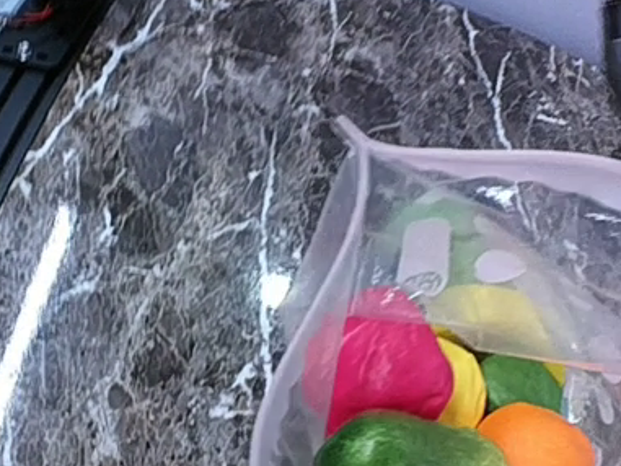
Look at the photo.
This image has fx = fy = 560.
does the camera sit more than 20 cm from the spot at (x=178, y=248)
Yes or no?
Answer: yes
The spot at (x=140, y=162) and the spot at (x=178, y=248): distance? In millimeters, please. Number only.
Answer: 78
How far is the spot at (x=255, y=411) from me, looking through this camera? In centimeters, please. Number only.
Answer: 34.4
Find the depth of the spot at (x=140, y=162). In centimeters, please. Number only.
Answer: 40.5
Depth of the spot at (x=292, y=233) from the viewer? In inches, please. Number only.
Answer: 16.1
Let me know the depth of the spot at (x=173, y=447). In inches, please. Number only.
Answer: 12.6
